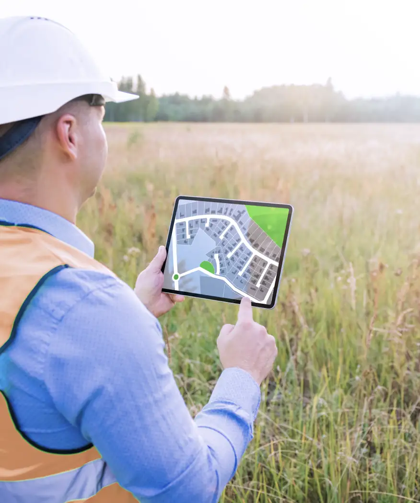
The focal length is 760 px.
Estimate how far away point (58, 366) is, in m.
1.205
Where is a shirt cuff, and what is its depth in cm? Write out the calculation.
Pixel: (238, 390)
Endpoints: (219, 378), (259, 404)
Size in the image = sqrt((259 - 219)^2 + (404 - 378)^2) = 48 px
True size: about 9.2 cm
Distance from the camera = focal length * true size / size in the image = 760 * 9.2 / 48 = 145.7 cm
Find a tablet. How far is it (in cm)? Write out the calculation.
Pixel: (227, 249)
Endpoints: (167, 252), (286, 245)
Size in the image = sqrt((286 - 167)^2 + (252 - 245)^2) = 119 px
True size: about 28.3 cm
Distance from the camera = focal length * true size / size in the image = 760 * 28.3 / 119 = 180.7 cm
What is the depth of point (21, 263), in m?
1.249
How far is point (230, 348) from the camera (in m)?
1.546
